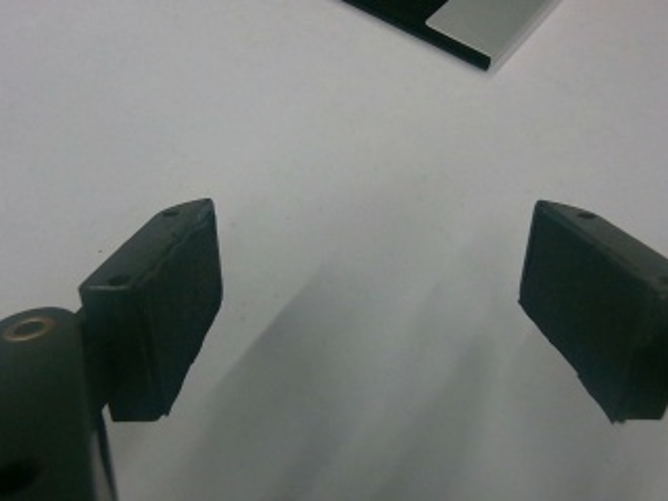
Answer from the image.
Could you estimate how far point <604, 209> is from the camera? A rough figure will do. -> 0.13 meters.
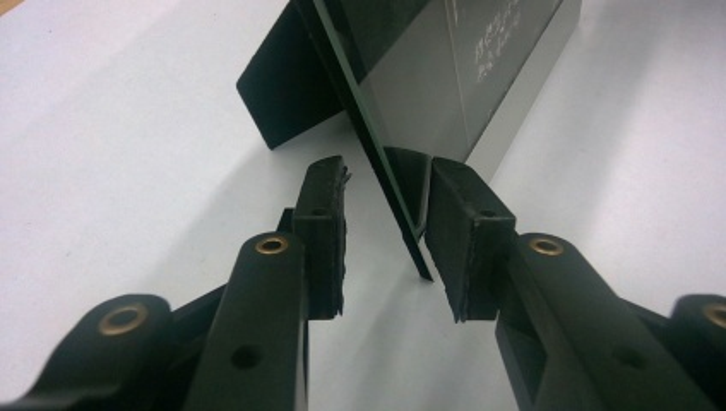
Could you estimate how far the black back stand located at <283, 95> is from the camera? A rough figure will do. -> 0.16 meters.
